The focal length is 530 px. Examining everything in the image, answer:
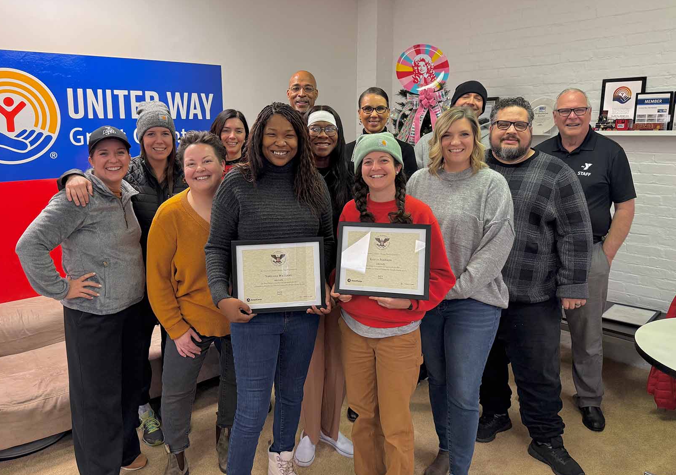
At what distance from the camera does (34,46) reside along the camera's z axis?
366 centimetres

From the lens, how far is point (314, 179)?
2090mm

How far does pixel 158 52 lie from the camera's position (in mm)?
4274

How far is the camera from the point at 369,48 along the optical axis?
5675 millimetres

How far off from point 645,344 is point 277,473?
167cm

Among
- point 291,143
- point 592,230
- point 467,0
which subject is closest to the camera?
point 291,143

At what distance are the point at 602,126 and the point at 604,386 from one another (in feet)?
6.37

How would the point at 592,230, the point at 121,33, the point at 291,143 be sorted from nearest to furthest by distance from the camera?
the point at 291,143 < the point at 592,230 < the point at 121,33

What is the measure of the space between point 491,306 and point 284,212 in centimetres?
95

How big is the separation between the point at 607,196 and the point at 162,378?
2.56 meters

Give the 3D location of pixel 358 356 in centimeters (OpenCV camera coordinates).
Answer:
(8, 48, 217)

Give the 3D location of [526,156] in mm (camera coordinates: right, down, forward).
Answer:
(874, -374, 2486)

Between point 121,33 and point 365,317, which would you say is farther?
point 121,33

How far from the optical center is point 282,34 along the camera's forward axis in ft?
16.7

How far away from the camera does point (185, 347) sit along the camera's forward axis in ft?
7.39

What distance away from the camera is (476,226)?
2167 mm

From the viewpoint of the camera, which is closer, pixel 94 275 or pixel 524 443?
pixel 94 275

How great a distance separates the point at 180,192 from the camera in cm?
238

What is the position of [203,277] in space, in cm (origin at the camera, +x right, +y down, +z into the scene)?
(-56, 17, 221)

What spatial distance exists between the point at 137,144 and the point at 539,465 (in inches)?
139

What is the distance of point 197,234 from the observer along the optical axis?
7.08 ft

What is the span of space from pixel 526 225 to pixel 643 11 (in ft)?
8.09

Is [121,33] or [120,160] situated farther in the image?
[121,33]
